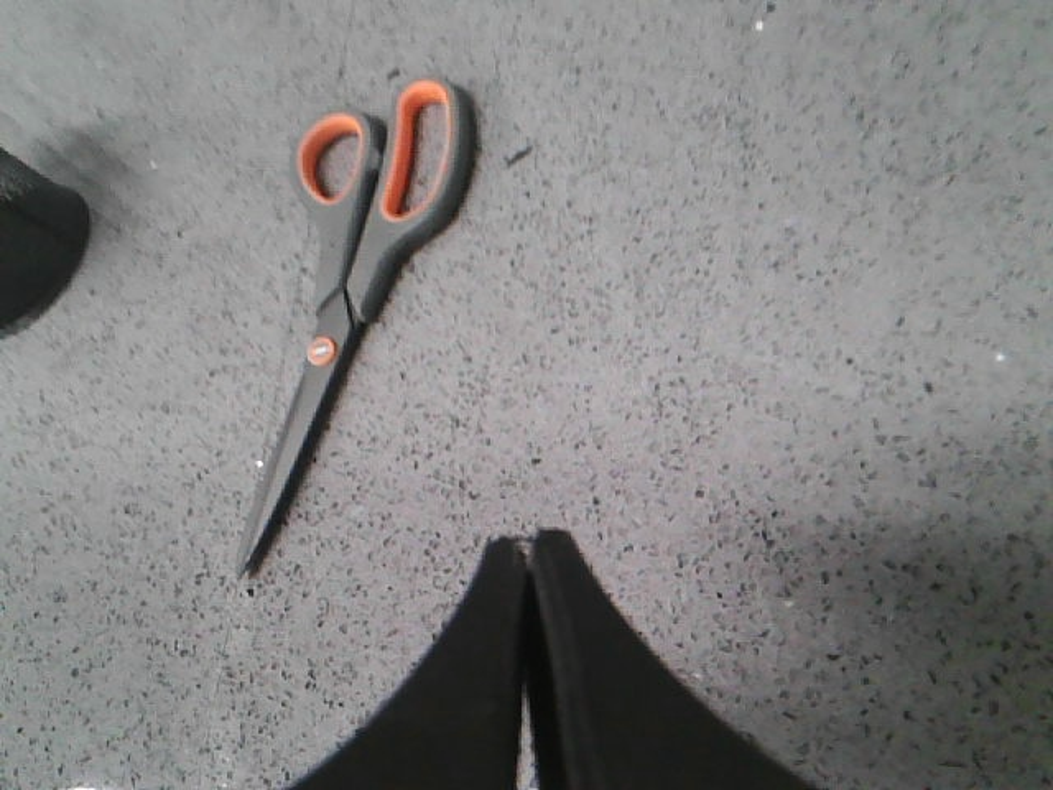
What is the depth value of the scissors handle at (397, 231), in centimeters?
I'd estimate 29 cm.

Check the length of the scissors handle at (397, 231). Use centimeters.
Maybe 8 cm.

